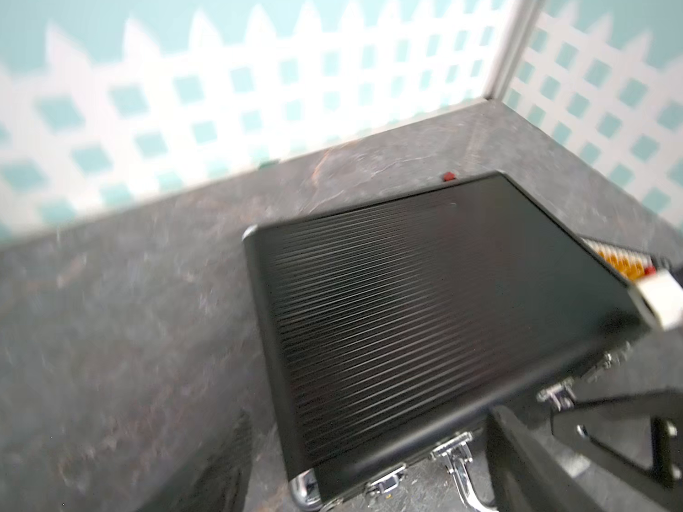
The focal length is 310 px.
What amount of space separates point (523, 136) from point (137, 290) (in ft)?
1.905

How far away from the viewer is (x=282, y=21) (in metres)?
0.360

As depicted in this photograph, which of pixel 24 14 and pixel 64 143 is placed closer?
pixel 24 14

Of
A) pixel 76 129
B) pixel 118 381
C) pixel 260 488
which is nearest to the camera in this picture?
pixel 260 488

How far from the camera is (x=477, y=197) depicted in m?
0.314

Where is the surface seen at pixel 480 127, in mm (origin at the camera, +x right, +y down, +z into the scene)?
(239, -204, 502)

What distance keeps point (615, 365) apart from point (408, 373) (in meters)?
0.238

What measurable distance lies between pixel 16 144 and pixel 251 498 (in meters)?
0.380

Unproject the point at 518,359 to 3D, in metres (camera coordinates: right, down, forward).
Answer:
(0.127, 0.069, 0.209)

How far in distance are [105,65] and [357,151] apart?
289mm

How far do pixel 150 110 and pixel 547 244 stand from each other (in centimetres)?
43.7

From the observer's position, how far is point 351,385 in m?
0.200

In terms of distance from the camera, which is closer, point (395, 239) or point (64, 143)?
point (395, 239)

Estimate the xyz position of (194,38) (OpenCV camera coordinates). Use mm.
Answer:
(-151, -213, 335)

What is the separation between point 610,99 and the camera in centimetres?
44.1

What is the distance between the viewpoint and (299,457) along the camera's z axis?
17.7cm

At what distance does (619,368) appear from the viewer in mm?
277

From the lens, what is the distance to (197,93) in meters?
0.370

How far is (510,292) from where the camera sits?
0.797 feet

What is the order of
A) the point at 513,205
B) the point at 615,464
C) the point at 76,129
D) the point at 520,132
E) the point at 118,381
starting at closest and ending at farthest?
the point at 615,464 < the point at 118,381 < the point at 513,205 < the point at 76,129 < the point at 520,132

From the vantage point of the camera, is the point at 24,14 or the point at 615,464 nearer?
the point at 615,464

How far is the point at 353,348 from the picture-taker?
0.706 ft

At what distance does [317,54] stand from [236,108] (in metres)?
0.123
